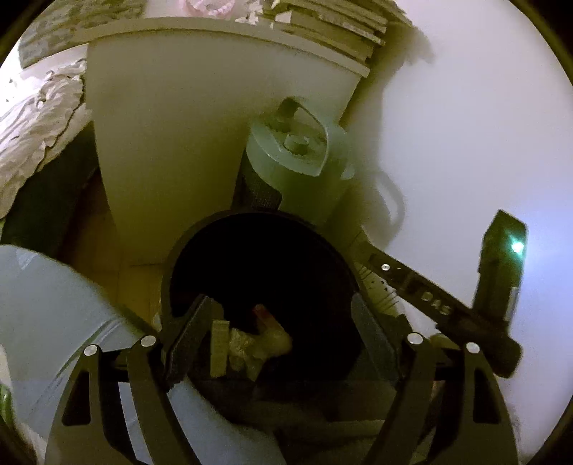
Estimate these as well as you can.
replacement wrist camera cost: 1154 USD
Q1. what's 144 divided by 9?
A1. 144 divided by 9 is 16.

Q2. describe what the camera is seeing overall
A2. An indoor view looking down past black gripper parts, with a grey-blue surface on the left and a pale wall on the right. In the middle is a dark round container with a few light-coloured bits and something reddish inside. Behind it are a pale green item with a looped handle and a large pale curved panel.

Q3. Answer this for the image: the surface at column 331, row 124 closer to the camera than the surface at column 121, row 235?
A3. Yes.

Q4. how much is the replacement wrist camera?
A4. 1154 USD

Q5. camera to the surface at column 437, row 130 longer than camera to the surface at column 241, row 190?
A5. No.

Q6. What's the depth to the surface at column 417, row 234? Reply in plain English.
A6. The distance from the camera to the surface at column 417, row 234 is 356 mm.

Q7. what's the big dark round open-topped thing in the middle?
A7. a black bin

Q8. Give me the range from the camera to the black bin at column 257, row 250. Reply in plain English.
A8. In this image, the depth of the black bin at column 257, row 250 is roughly 388 mm.

